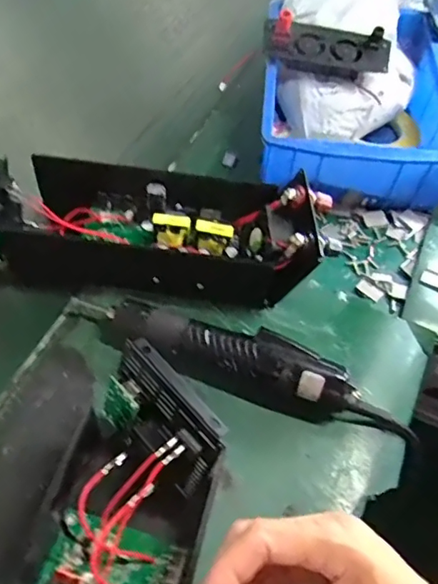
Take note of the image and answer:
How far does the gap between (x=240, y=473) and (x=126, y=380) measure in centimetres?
11.2

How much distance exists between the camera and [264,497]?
0.403 meters

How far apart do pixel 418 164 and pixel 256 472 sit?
0.317 metres

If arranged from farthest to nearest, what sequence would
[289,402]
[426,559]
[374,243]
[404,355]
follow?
1. [426,559]
2. [374,243]
3. [404,355]
4. [289,402]

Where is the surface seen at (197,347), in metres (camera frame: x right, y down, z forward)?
(-0.018, 0.045, 0.433)

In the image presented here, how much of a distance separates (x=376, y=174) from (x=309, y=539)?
14.74 inches

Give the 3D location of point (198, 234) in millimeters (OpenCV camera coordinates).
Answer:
(-19, -53, 496)

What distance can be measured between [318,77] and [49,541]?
50.7 centimetres

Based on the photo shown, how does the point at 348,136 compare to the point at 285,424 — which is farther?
the point at 348,136

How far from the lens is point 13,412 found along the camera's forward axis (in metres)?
0.418

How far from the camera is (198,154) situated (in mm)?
622

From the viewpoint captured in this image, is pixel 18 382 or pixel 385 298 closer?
pixel 18 382

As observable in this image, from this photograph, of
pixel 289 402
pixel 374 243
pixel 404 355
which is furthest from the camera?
pixel 374 243

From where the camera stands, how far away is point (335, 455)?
16.61 inches

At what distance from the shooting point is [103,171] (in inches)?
20.11

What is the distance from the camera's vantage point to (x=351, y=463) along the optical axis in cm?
42.0

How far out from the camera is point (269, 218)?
1.518 feet

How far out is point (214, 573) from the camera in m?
0.253

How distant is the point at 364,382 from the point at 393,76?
13.34 inches

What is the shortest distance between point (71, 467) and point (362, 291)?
0.303m

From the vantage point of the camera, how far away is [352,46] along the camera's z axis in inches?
22.73

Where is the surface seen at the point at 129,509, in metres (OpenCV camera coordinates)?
(-0.058, 0.139, 0.348)

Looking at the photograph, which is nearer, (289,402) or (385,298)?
(289,402)
